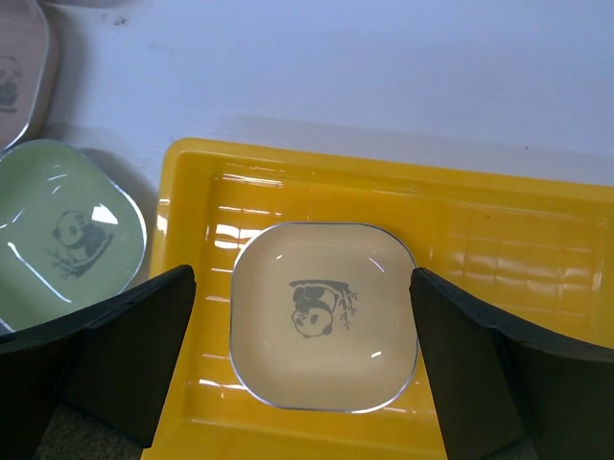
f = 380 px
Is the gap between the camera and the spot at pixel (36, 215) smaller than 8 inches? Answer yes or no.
no

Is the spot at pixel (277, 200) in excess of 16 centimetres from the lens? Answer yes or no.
yes

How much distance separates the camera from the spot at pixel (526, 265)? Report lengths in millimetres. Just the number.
318

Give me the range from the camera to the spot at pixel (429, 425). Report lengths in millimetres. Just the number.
320

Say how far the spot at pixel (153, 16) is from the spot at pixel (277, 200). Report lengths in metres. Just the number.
0.198

